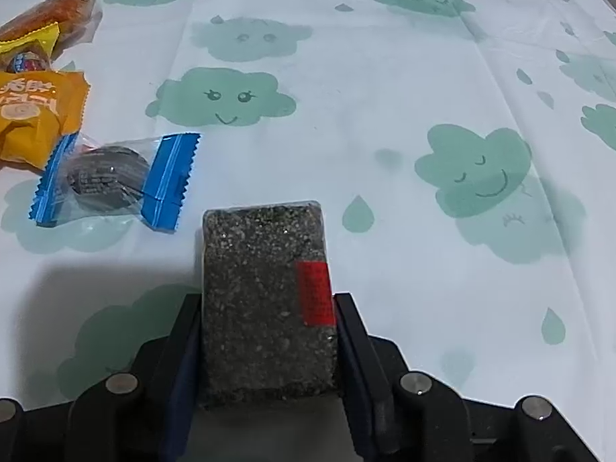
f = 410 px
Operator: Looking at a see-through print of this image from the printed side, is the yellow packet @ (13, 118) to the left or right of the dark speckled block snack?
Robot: Left.
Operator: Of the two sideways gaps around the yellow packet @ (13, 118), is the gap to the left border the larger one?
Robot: No.
